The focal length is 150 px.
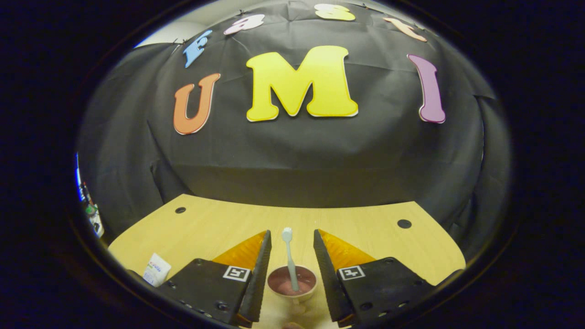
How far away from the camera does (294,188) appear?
0.47m

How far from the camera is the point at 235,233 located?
0.36 m

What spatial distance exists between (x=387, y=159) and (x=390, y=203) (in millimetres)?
184

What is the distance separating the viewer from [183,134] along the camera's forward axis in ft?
1.58

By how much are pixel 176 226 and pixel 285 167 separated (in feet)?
1.40

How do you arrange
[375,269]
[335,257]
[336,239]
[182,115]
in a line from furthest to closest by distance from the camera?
[182,115] → [336,239] → [335,257] → [375,269]

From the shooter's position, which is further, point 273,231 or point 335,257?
point 273,231

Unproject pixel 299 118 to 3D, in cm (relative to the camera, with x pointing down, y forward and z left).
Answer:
(-18.3, 37.5, -2.3)

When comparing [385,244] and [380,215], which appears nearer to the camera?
[385,244]

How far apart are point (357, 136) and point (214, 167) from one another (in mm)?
473

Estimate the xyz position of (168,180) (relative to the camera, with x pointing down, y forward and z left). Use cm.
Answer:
(0.8, 55.4, 59.6)

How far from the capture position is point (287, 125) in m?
0.39

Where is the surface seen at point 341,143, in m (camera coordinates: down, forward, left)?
(-0.107, 0.378, -0.136)

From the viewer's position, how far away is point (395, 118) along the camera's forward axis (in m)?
0.32

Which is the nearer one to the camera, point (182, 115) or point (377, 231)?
point (377, 231)

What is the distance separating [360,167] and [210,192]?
56.0 centimetres

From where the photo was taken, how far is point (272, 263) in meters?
0.26

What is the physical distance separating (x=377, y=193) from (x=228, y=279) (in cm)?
48.0

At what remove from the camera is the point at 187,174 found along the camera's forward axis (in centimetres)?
54.0

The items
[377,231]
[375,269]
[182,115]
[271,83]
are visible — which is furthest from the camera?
[182,115]

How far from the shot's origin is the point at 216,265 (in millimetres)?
73

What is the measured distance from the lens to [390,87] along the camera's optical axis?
293 millimetres

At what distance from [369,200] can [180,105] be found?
2.882ft
